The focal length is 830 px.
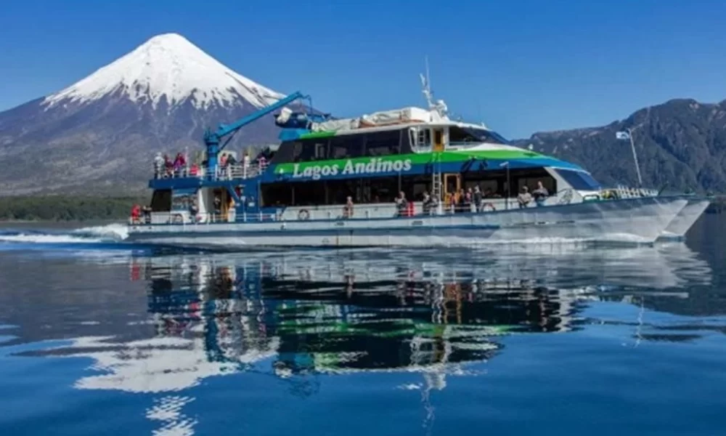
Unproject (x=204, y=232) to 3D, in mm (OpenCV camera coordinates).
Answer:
(-6471, 607, 33906)

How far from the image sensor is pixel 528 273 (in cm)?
1767

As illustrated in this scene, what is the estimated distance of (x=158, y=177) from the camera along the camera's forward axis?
123 feet

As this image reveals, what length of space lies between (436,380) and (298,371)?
1.40 m

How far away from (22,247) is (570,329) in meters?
33.1

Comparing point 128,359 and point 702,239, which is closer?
point 128,359

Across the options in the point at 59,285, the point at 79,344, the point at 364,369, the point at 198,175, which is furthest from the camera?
the point at 198,175

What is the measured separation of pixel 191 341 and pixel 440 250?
57.5 feet

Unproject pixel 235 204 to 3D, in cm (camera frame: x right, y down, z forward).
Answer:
(-531, -56, 3466)

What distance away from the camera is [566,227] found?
88.2ft

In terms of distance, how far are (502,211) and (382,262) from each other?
6.84 meters

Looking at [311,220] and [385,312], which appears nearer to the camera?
[385,312]

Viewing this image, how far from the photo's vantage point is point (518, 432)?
20.1ft

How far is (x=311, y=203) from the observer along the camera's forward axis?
32.7m

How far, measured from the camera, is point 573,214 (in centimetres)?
2678

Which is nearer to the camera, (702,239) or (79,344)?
(79,344)

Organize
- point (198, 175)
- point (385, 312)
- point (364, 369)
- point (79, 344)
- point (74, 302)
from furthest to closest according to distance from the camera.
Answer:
point (198, 175) > point (74, 302) > point (385, 312) > point (79, 344) > point (364, 369)

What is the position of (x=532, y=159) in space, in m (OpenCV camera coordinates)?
(5.75, -1.98, 28.17)

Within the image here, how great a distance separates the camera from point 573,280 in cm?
1596

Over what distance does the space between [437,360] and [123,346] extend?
3784mm

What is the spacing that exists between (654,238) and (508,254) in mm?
6159

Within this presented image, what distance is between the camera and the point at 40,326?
11633 mm

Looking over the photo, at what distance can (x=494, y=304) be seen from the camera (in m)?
12.6
